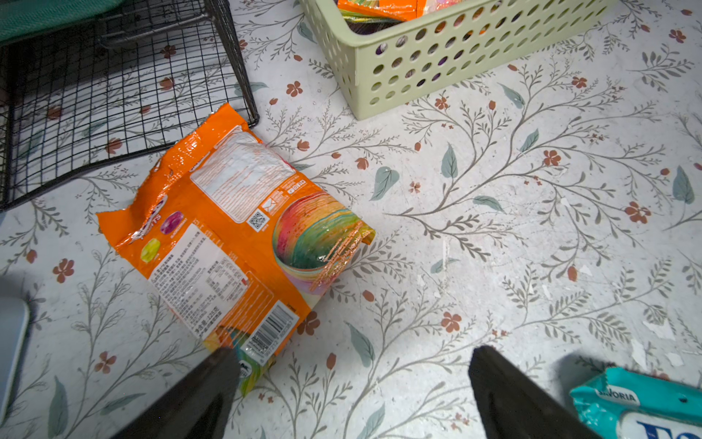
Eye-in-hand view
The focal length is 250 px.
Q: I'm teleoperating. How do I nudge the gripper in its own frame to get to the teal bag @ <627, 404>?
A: Move the gripper 172mm right, 77mm down and 24mm forward.
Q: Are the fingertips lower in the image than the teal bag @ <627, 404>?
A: No.
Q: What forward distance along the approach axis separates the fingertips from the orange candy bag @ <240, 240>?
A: Around 82mm forward.
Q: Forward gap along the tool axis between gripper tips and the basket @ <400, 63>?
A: 147mm along the approach axis.
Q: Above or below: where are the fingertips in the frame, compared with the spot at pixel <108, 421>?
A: In the frame, the fingertips are above the spot at pixel <108, 421>.
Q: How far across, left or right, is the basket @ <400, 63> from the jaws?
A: Should be 37mm right.
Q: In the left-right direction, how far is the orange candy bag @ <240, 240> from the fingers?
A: Probably 76mm left.
